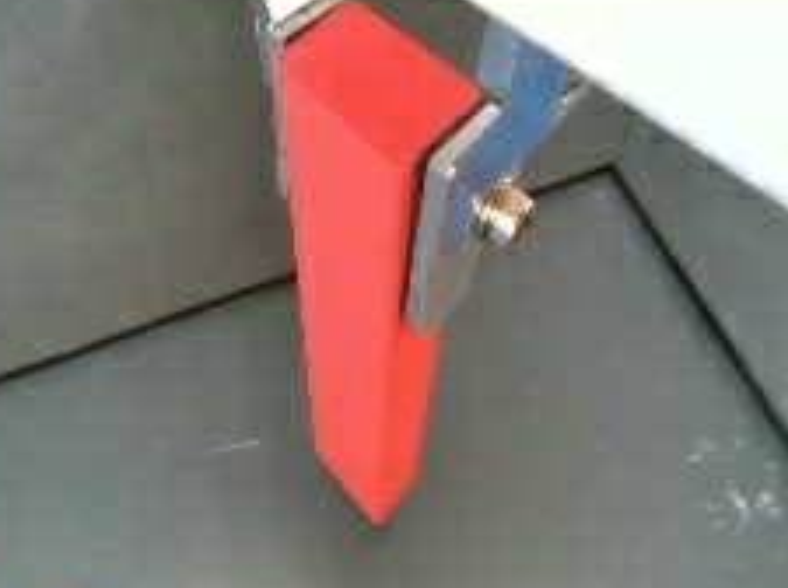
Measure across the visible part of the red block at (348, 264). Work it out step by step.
Actual size ≈ 15.4 cm
Edge pixels: (318, 453), (388, 25)
Size in the image = √((388 − 318)² + (453 − 25)²) = 434 px
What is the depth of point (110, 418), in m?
0.290
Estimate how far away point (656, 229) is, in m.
0.350
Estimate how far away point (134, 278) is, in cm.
30.2
